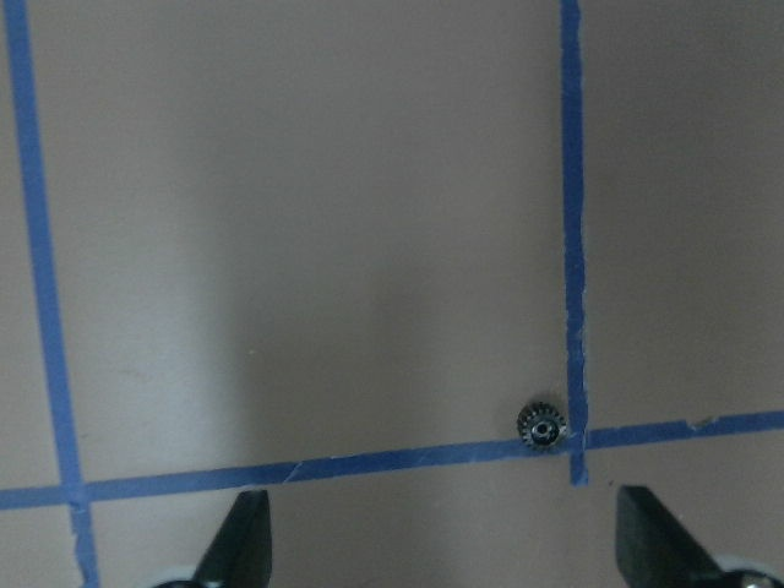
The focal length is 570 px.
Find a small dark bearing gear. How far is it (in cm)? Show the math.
Pixel: (540, 423)
Opposite edges: (523, 408), (557, 442)
Span in the image = √((557 - 523)² + (442 - 408)²) = 48 px
Actual span ≈ 2.4 cm
Distance = focal length × actual span / span in the image = 570 × 2.4 / 48 = 28.5 cm
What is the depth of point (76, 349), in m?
0.256
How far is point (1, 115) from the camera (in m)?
0.240
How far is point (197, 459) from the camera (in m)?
0.267
